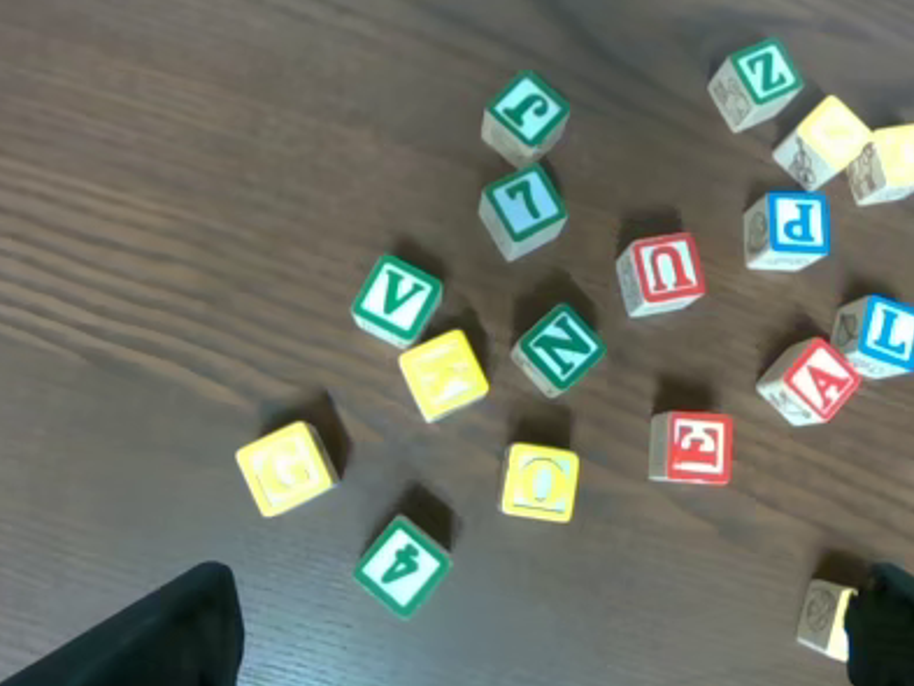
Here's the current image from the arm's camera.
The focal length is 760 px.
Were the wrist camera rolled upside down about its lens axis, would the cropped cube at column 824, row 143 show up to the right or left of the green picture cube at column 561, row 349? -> Left.
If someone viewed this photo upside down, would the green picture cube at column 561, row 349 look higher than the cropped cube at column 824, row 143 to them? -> Yes.
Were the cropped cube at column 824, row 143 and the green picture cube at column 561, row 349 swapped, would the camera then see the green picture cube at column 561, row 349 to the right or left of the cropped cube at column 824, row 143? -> Right.
